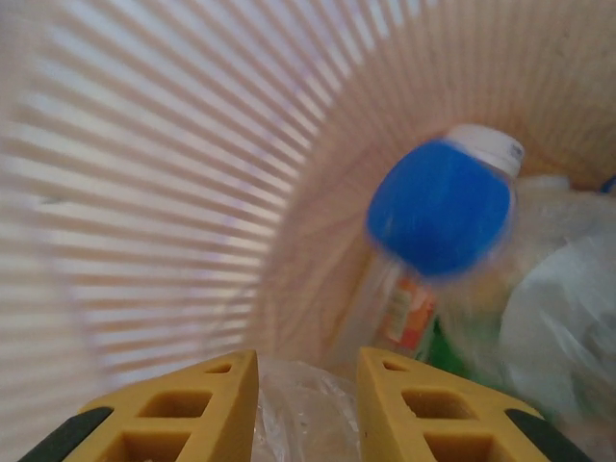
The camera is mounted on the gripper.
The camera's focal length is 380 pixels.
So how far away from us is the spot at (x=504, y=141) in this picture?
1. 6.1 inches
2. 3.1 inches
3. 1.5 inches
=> 1.
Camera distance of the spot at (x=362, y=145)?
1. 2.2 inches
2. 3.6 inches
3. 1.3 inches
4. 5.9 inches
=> 4.
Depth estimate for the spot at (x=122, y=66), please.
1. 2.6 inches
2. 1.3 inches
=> 1.
